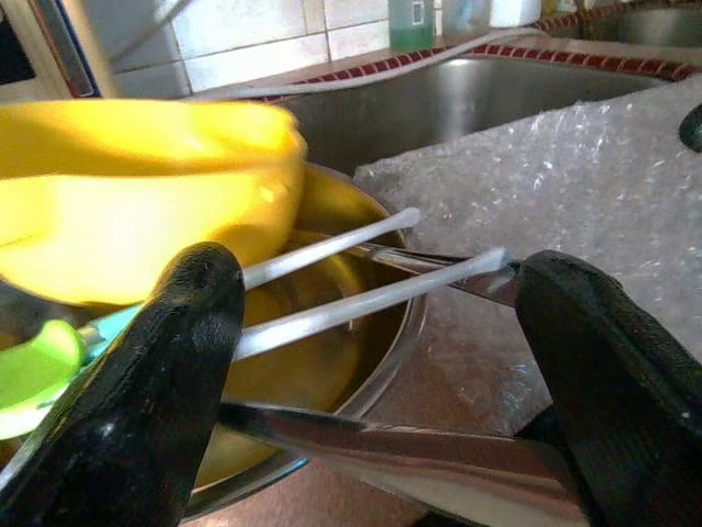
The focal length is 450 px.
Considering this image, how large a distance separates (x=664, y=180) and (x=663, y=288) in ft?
0.209

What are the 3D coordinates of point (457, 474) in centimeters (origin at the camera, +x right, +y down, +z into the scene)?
(1.6, 3.4, 7.0)

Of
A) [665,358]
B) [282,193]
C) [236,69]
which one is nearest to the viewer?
[665,358]

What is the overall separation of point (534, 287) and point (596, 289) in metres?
0.016

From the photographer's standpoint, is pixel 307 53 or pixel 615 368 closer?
pixel 615 368

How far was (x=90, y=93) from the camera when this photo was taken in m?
0.304

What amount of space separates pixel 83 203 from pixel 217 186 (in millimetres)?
32

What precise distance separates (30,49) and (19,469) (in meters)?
0.317

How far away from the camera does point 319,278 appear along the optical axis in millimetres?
172

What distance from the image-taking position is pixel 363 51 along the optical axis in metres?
0.595

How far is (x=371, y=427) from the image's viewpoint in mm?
85

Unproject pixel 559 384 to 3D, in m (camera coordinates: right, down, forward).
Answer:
(0.039, 0.023, 0.083)

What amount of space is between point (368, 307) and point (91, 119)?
0.464ft

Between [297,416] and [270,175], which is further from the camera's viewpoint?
[270,175]

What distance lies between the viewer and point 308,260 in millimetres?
138

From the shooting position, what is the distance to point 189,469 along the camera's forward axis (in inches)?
2.87

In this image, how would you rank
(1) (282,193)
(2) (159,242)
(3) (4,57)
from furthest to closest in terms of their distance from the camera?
1. (3) (4,57)
2. (1) (282,193)
3. (2) (159,242)

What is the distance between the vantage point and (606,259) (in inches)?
5.55

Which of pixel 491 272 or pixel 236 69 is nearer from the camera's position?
pixel 491 272

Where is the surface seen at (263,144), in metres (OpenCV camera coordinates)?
(-0.037, -0.048, 0.182)

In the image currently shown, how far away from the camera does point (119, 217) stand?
0.359 feet

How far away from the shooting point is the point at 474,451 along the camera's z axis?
0.072 m
